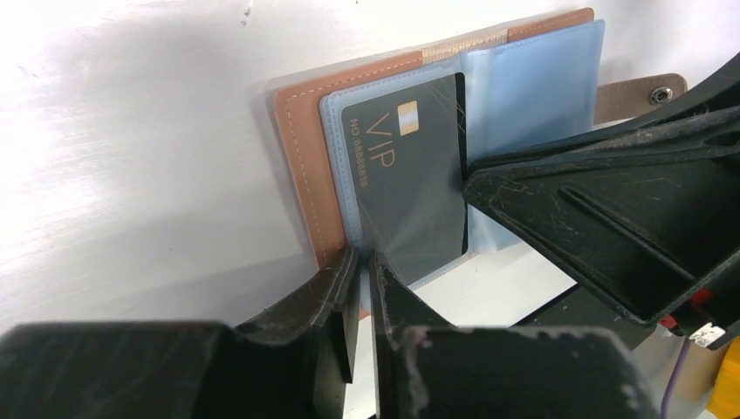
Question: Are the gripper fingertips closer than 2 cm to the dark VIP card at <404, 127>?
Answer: no

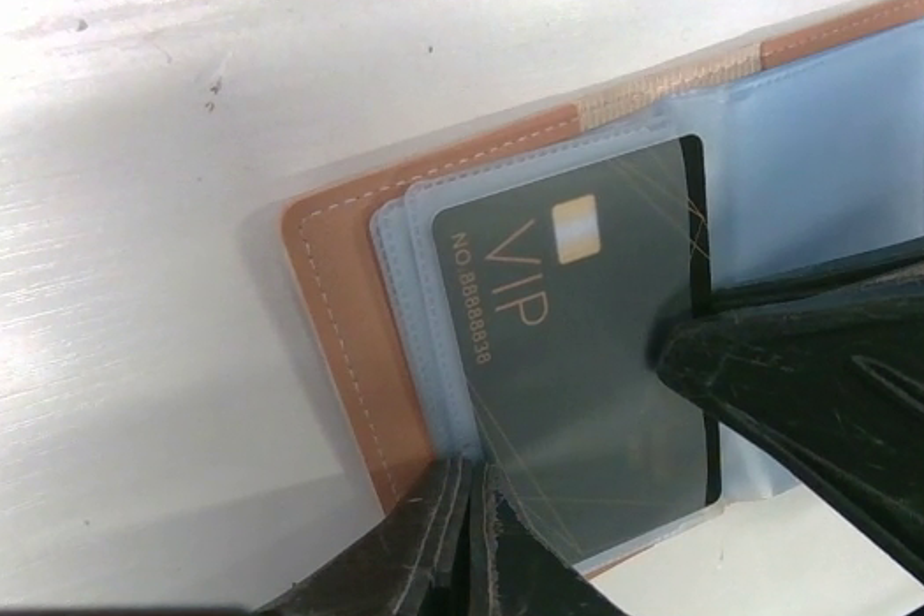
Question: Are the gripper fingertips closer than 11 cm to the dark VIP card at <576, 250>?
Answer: yes

